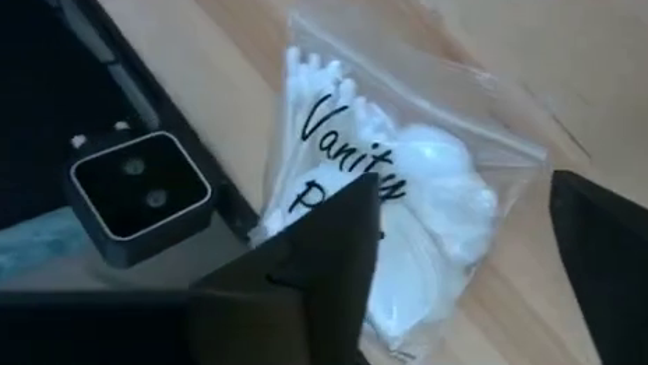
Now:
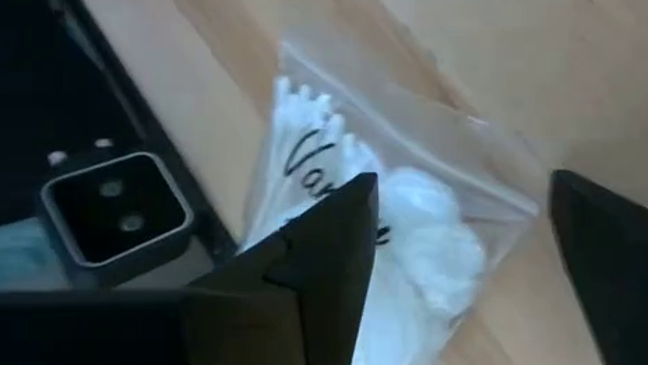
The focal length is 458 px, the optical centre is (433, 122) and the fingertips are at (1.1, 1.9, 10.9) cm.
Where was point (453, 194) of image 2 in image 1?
[464, 146]
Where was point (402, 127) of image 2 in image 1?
[412, 87]
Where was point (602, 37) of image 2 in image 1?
out of view
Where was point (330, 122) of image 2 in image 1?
[341, 87]
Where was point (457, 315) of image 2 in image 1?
[472, 262]
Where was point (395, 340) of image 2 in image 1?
[416, 290]
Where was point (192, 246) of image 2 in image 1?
[214, 220]
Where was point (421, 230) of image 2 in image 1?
[435, 182]
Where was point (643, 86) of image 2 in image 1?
[642, 28]
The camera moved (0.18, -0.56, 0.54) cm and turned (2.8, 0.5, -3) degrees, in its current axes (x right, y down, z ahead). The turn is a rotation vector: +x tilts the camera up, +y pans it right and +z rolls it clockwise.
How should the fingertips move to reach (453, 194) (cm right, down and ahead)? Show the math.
Same point in image 1: (464, 146)
Lens distortion: small
Corrected for the turn = (464, 146) rotated by (-2.8, -0.5, 3) degrees = (458, 170)
Shift in y = 170 - 194 = -24 px
Pixels from centre = 170 - 122 = 48 px
Depth = (focal length * move down - pixels from centre * move ahead) / shift = (458 * (-0.56) - 48 * 0.54) / (-24) = (-256.48 - 25.92) / (-24) = -282.4 / (-24) = 11.8 cm
Right of the camera = (x - centre x) * depth / focal length = (453 - 433) * 11.8 / 458 = 0.5 cm
Down from the camera = (y - centre y) * depth / focal length = (194 - 122) * 11.8 / 458 = 1.9 cm
From the fingertips = (right, down, depth) - fingertips = (0.5, 1.9, 11.8) - (1.1, 1.9, 10.9) = (-0.6, 0.0, 0.9) cm
If I closed now, would that point be between the fingertips? maybe
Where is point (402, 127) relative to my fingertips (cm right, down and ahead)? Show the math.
Same point in image 1: (412, 87)
Lens distortion: small
Corrected for the turn = (412, 87) rotated by (-2.8, -0.5, 3) degrees = (409, 108)
Shift in y = 108 - 127 = -19 px
Pixels from centre = 108 - 122 = -14 px
Depth = (focal length * move down - pixels from centre * move ahead) / shift = (458 * (-0.56) - (-14) * 0.54) / (-19) = (-256.48 - (-7.56)) / (-19) = -248.92 / (-19) = 13.1 cm
Right of the camera = (x - centre x) * depth / focal length = (402 - 433) * 13.1 / 458 = -0.9 cm
Down from the camera = (y - centre y) * depth / focal length = (127 - 122) * 13.1 / 458 = 0.1 cm
From the fingertips = (right, down, depth) - fingertips = (-0.9, 0.1, 13.1) - (1.1, 1.9, 10.9) = (-2.0, -1.8, 2.2) cm
If I closed now, would that point be between the fingertips? no
